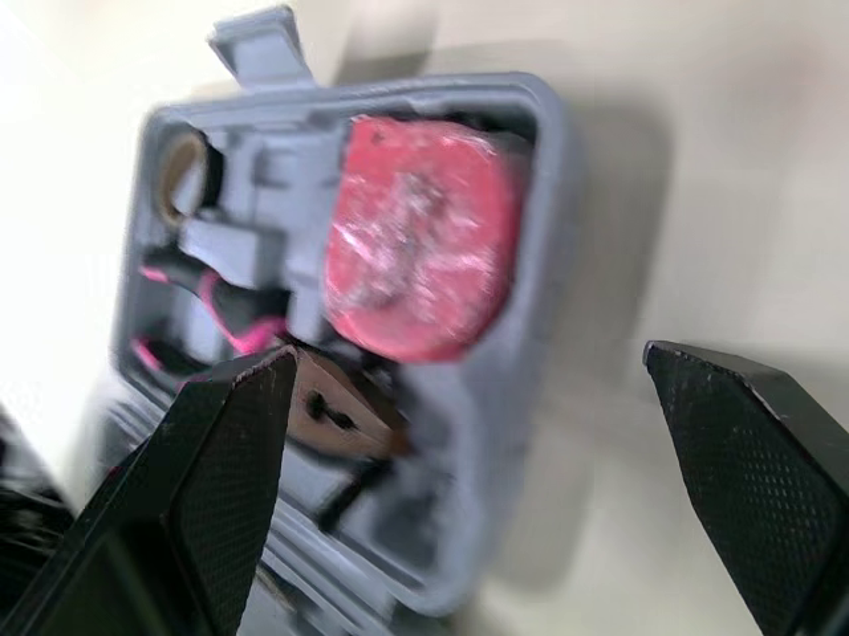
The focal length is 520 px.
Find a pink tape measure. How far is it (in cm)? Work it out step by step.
Position in the image: (418, 239)
Edges: (402, 363), (442, 121)
Apparent size = √((442 − 402)² + (363 − 121)²) = 245 px
Real size ≈ 5.7 cm
Distance from the camera = focal length × real size ÷ apparent size = 520 × 5.7 ÷ 245 = 12.1 cm
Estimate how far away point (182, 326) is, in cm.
22.2
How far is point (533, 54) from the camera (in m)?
0.115
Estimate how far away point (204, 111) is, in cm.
20.2
